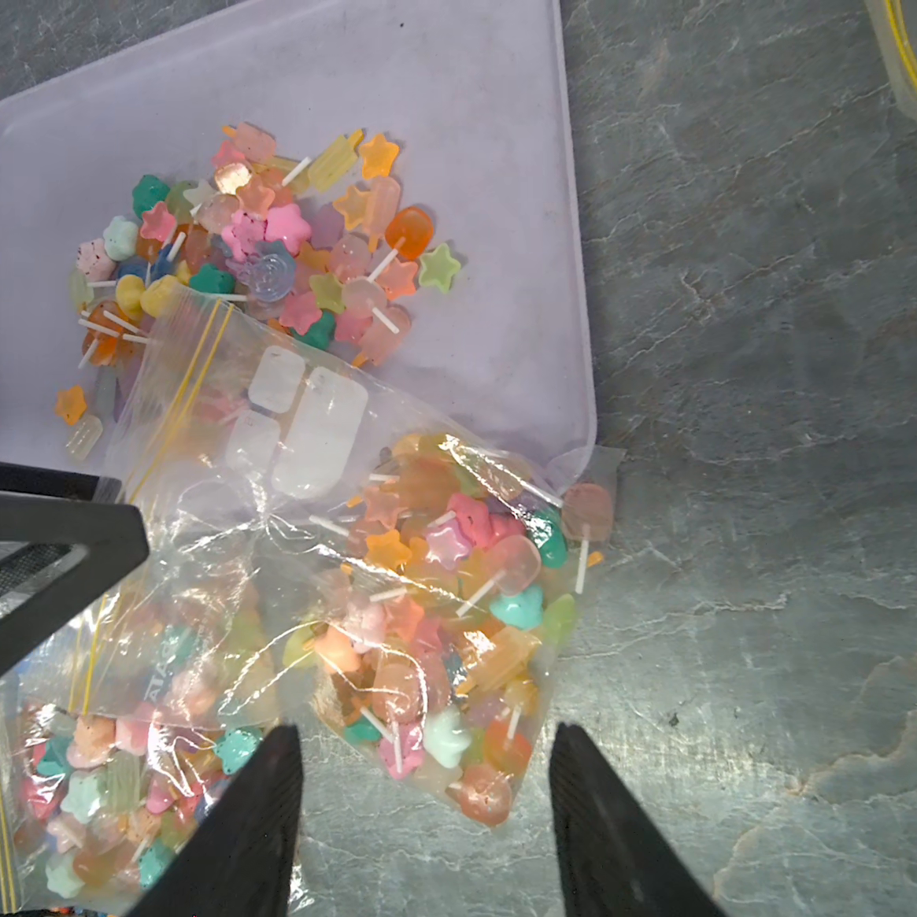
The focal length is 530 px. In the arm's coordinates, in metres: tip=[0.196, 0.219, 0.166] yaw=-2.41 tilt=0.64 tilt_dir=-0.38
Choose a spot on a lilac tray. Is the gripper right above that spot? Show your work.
Lilac tray: at (521, 123)
Going straight down, the gripper lands at: (521, 623)
Error right in the image ≈ 0.000 m
Error up in the image ≈ 0.222 m
Image right, in the arm's axes = (cos(yaw), sin(yaw)) = (cos(-2.41), sin(-2.41)) = (-0.744, -0.668)
Image up, in the arm's axes = (-sin(yaw), cos(yaw)) = (0.668, -0.744)
Move = error right × image right + error up × image up = 0.000 × (-0.744, -0.668) + 0.222 × (0.668, -0.744) = (0.148, -0.165) m
New position = tip + move = (0.196, 0.219) + (0.148, -0.165) = (0.344, 0.054) m
Distance to move = √(0.148² + (-0.165)²) = 0.222 m
Lined up (within 0.02 m)? 0.222 ≥ 0.02, so no
